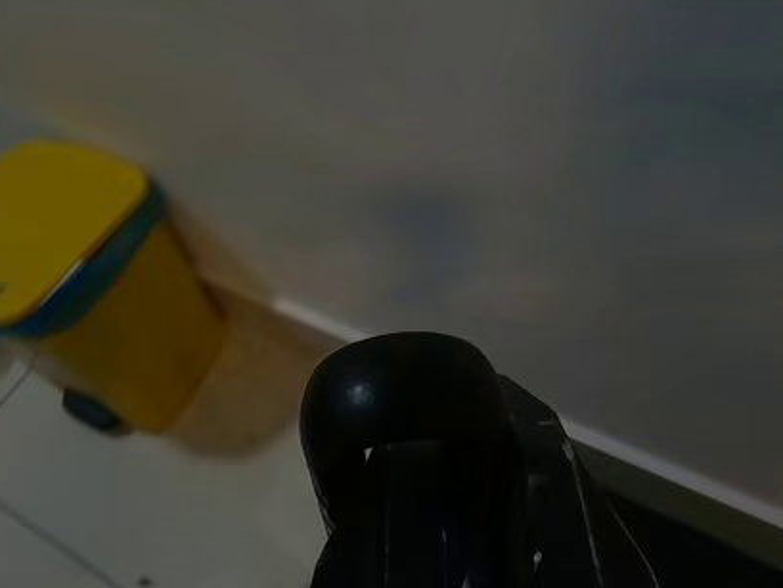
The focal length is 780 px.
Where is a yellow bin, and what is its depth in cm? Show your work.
Location: (144, 336)
Edges: (33, 343), (142, 172)
Size in the image = sqrt((142 - 33)**2 + (343 - 172)**2) = 203 px
Actual size ~ 19.3 cm
Depth = focal length * actual size / size in the image = 780 * 19.3 / 203 = 74.2 cm
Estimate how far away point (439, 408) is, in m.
0.086
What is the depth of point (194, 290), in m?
0.868
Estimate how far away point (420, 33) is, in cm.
42.1
